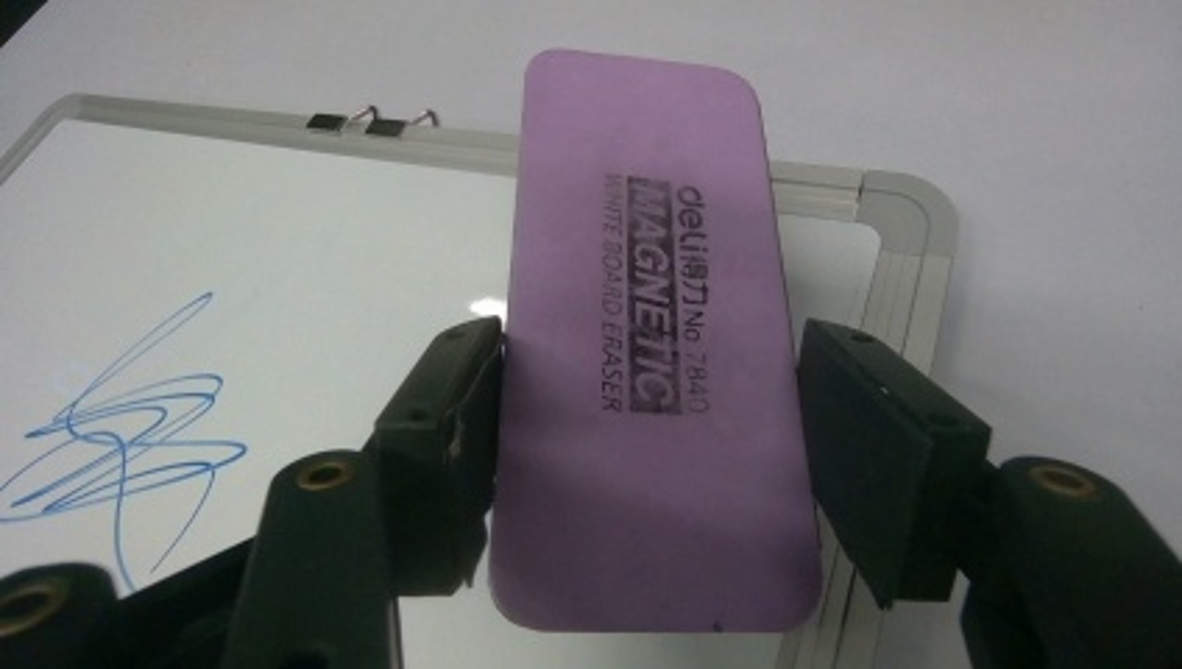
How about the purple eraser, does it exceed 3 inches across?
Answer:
no
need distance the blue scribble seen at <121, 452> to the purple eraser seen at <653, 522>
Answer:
8.2 inches
